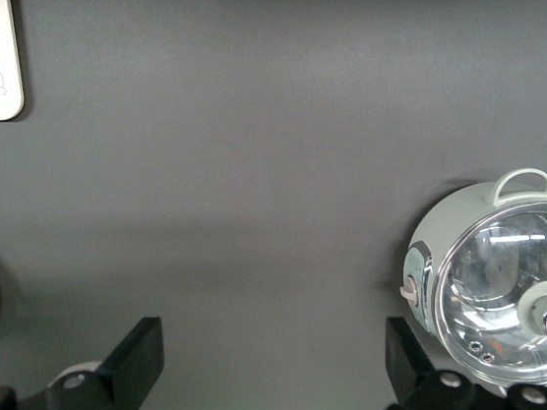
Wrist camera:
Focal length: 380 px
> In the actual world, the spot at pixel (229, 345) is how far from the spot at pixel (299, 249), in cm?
Somewhere around 20.2 cm.
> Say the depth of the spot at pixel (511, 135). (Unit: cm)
Maybe 52.6 cm.
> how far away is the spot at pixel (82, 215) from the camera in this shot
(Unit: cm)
About 59.8 cm.
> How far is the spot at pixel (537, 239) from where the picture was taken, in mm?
It's roughly 490 mm from the lens.
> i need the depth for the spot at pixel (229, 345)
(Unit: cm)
The camera is 63.1 cm from the spot at pixel (229, 345).
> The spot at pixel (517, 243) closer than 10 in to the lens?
No.
